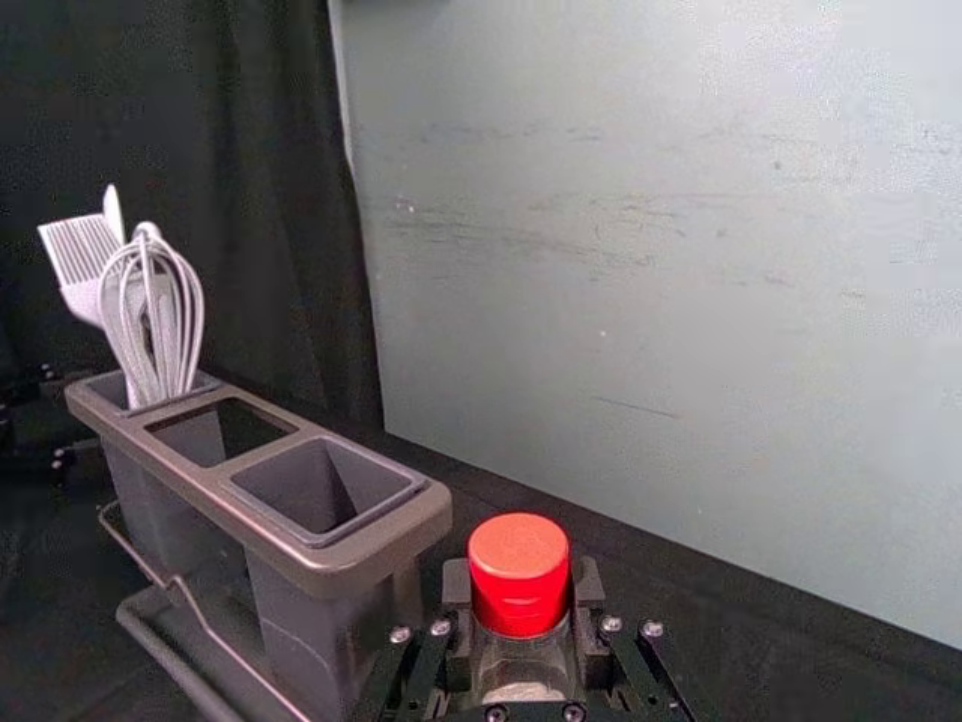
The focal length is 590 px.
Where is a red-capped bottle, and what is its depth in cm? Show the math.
Position in the image: (519, 564)
Opposite edges: (473, 609), (568, 605)
Size in the image = √((568 − 473)² + (609 − 605)²) = 95 px
Physical size ≈ 2.3 cm
Depth = focal length × physical size / size in the image = 590 × 2.3 / 95 = 14.3 cm
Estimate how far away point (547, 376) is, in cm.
82.9
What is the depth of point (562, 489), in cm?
87.3
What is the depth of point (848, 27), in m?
0.516
